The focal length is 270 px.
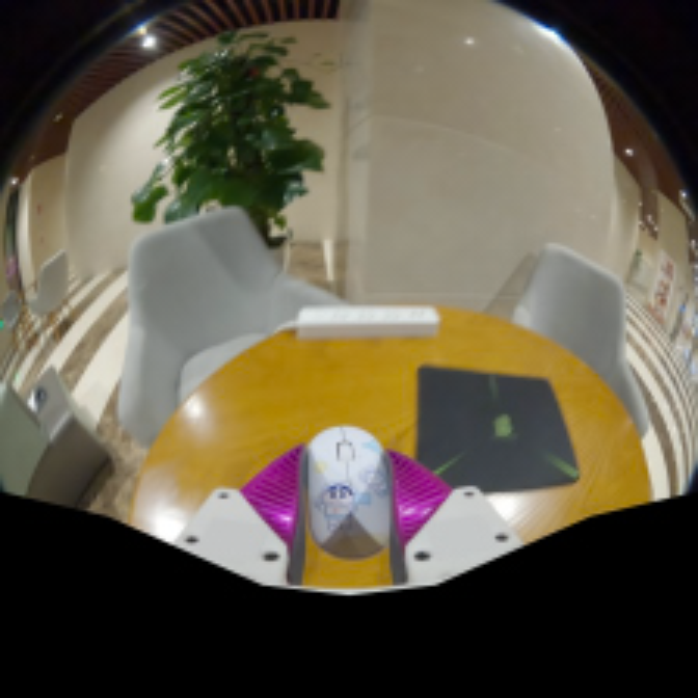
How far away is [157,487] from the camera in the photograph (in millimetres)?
220

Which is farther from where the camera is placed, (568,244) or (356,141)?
(568,244)

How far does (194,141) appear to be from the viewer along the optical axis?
796 mm

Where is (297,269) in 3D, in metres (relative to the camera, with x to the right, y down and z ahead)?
(-0.515, -0.780, 2.606)

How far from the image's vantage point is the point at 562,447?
0.27 m

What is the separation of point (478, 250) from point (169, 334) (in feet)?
3.71

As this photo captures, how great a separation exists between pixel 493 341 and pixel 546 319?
651mm

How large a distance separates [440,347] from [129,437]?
149.5cm

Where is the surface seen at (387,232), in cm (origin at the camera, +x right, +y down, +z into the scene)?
(12.1, -36.4, 80.0)

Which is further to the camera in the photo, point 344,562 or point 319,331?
point 319,331

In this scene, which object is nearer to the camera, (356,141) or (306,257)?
(356,141)

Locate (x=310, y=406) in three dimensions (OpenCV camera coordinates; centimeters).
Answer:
(-4.9, 7.3, 33.5)

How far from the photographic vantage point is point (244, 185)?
1038 millimetres

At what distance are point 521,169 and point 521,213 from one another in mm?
183

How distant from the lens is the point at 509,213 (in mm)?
788

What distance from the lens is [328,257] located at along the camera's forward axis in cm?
286.5

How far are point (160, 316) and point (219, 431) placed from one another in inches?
26.79

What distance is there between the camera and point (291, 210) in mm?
2839

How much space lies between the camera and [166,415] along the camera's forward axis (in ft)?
1.86

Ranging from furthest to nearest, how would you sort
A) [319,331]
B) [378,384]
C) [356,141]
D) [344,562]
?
[356,141]
[319,331]
[378,384]
[344,562]

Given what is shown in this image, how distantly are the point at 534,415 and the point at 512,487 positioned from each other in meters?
0.13

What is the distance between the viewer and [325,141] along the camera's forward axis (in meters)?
2.34

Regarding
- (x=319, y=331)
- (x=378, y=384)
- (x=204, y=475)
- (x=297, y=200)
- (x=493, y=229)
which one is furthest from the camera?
(x=297, y=200)
